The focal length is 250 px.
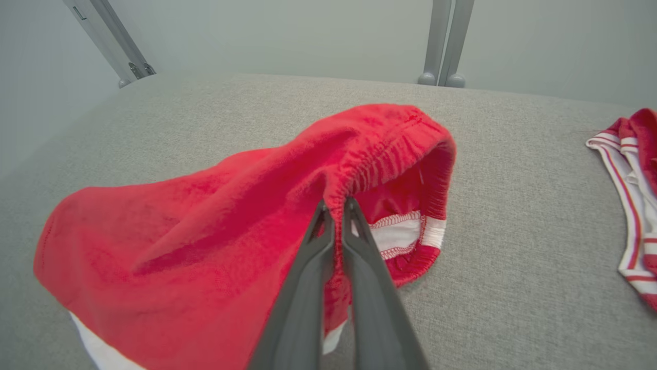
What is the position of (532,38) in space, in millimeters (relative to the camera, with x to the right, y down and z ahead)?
(396, -283, 475)

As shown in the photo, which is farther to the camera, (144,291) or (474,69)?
(474,69)

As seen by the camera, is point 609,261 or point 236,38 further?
point 236,38

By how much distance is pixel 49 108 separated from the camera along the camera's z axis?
63.6cm

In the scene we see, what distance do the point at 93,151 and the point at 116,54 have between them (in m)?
0.681

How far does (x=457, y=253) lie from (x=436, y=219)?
0.128 feet

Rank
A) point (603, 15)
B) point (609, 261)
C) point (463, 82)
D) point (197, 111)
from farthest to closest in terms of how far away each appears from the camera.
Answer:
point (463, 82), point (603, 15), point (197, 111), point (609, 261)

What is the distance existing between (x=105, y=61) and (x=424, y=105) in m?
0.955

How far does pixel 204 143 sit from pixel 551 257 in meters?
0.346

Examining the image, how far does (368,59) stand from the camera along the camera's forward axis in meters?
0.621

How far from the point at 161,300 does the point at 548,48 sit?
0.712 metres

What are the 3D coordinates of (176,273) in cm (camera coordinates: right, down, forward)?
(-10.3, 6.1, 17.1)

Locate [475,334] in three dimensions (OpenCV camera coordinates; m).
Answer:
(0.090, 0.092, 0.152)

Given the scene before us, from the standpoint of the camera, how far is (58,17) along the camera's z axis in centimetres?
61.4

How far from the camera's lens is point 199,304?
0.159 m

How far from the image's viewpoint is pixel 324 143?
0.368ft

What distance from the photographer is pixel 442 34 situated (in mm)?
527

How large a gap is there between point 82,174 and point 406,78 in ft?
2.099

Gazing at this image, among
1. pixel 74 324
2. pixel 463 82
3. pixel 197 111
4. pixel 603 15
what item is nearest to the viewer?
pixel 74 324

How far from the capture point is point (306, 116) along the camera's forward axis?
31.5cm

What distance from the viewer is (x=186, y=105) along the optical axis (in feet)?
1.236

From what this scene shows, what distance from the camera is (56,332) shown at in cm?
19.7

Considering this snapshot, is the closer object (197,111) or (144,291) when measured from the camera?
(144,291)
